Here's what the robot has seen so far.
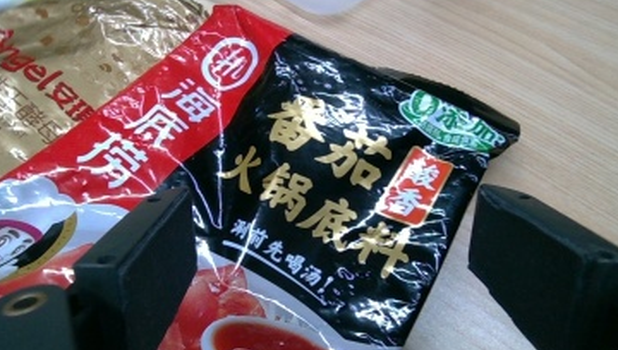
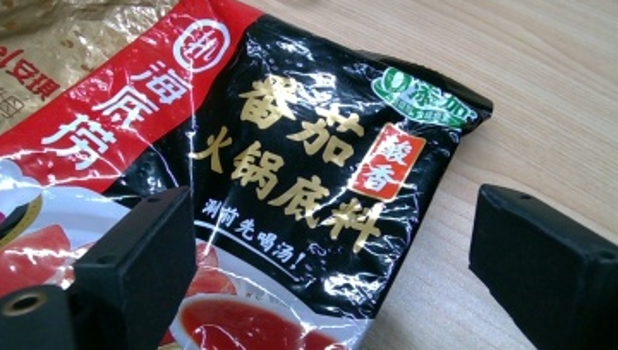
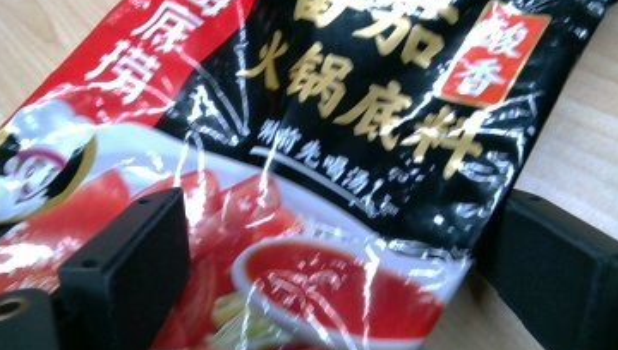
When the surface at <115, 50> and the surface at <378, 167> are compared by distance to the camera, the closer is the surface at <378, 167>.
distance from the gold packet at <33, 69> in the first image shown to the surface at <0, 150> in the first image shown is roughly 42 millimetres
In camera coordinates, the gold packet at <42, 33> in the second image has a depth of 154 millimetres.
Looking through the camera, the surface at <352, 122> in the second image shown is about 138 millimetres away.
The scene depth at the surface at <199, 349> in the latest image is 84 millimetres.
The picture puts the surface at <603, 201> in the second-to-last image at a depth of 156 millimetres.
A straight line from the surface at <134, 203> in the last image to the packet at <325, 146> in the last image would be 49 millimetres long.
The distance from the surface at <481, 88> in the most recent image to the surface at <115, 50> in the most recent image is 111 millimetres.
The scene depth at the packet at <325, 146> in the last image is 101 millimetres.
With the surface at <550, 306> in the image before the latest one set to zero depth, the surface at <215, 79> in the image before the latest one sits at 81 millimetres.
